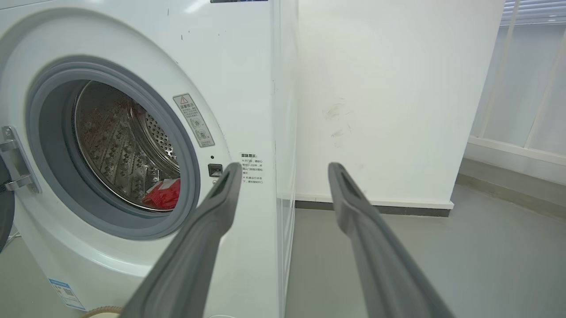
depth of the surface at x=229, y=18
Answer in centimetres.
24.8 centimetres
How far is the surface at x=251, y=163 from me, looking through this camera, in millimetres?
314 millimetres
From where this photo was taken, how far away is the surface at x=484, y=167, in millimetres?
1291 millimetres
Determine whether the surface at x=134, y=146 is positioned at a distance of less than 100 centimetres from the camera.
yes
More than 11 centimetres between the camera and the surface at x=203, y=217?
no
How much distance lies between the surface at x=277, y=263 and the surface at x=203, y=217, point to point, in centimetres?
35.3 centimetres
